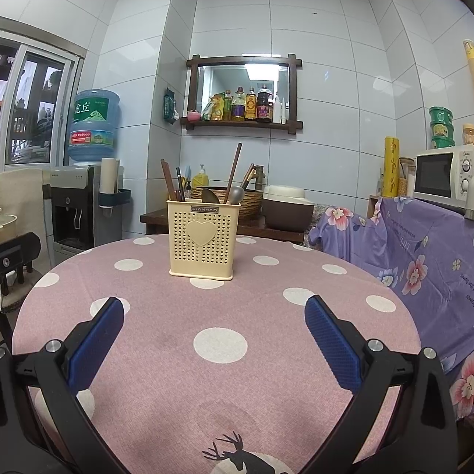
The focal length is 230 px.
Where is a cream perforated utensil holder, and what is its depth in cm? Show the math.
Location: (202, 230)
Edge pixels: (169, 235), (235, 242)
Apparent span = √((235 − 169)² + (242 − 235)²) = 66 px
True span ≈ 12.9 cm
Depth = focal length × true span ÷ apparent span = 230 × 12.9 ÷ 66 = 45.0 cm
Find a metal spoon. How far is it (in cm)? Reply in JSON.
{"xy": [211, 198], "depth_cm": 45.7}
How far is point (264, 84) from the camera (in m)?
1.154
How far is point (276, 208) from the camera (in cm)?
90.1
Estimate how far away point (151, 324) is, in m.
0.291
